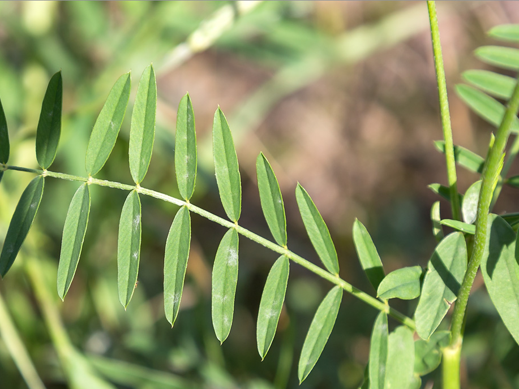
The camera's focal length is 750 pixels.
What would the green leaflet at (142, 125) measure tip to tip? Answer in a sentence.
The span of the green leaflet at (142, 125) along its longest direction is 0.022 meters.
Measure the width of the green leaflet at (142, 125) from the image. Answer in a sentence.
The estimated width of the green leaflet at (142, 125) is 0.004 meters.
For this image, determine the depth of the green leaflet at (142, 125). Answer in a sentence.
The depth of the green leaflet at (142, 125) is 0.139 meters.
